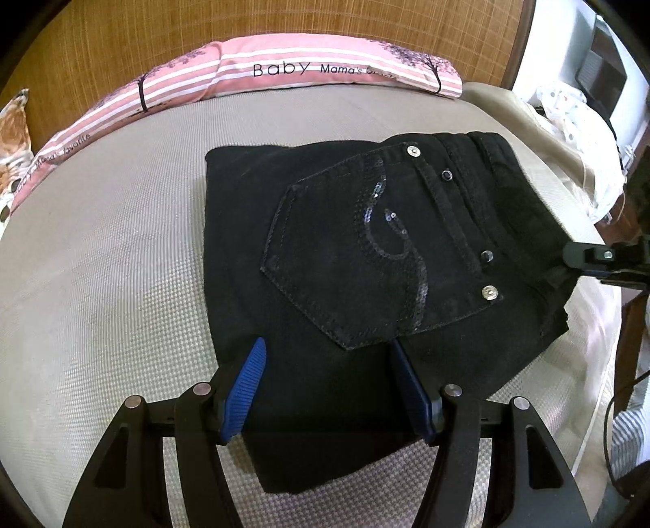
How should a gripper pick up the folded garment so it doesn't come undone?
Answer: Pinch all its layers together
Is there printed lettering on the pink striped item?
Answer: Yes, there is lettering printed on it.
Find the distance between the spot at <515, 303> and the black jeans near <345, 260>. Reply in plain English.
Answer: ~11.3 cm
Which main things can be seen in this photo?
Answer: A folded black denim garment, a pale cushioned surface, a pink striped fabric item, a woven brown panel and black gripper jaws with blue pads.
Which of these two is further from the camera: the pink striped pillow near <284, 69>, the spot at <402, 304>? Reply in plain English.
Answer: The farther one is the pink striped pillow near <284, 69>.
